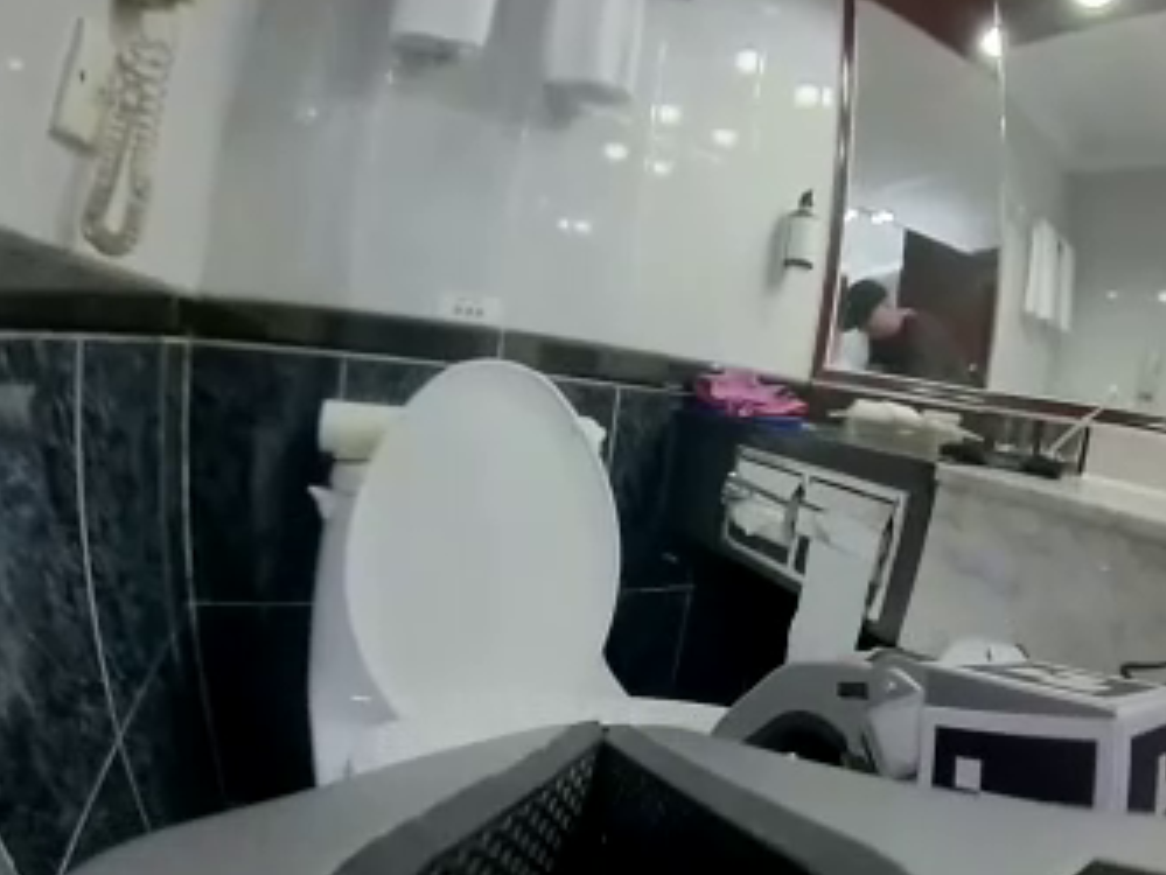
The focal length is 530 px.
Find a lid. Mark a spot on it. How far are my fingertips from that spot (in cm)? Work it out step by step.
Where the fingertips would meet: pixel (645, 703), depth ≈ 11.0 cm
Lid: pixel (484, 530), depth ≈ 65.3 cm
Ahead = object depth - fingertip depth = 65.3 - 11.0 = 54.3 cm
Right of the fingertips ≈ -16.5 cm
Down from the fingertips ≈ 3.5 cm
Total distance = √(ahead² + right² + down²) = √(54.3² + (-16.5)² + 3.5²) = 56.9 cm
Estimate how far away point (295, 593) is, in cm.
76.6
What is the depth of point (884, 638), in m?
0.591
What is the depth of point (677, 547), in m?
1.076
